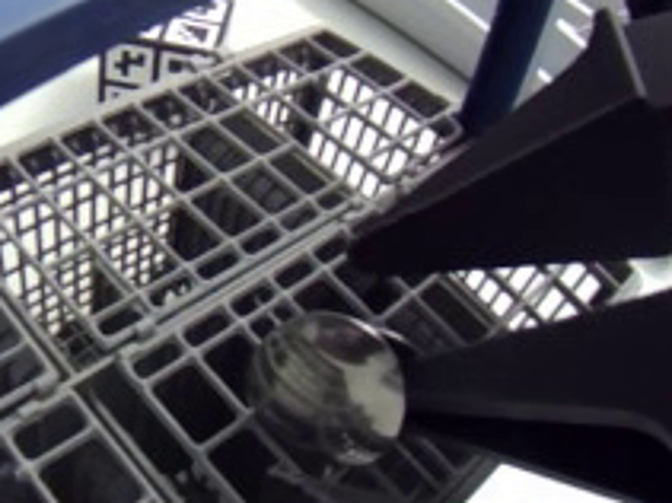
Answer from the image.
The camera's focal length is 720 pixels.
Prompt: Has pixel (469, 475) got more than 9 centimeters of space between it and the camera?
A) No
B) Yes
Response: B

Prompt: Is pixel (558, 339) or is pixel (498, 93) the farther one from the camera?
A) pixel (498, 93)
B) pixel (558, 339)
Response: A

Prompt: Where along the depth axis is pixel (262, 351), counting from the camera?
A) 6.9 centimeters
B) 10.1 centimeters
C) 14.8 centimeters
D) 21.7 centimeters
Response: C

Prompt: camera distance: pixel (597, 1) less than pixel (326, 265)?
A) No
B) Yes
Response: A

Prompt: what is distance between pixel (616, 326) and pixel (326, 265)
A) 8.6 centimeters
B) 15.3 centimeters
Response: A

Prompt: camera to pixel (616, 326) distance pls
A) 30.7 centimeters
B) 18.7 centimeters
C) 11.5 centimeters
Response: C

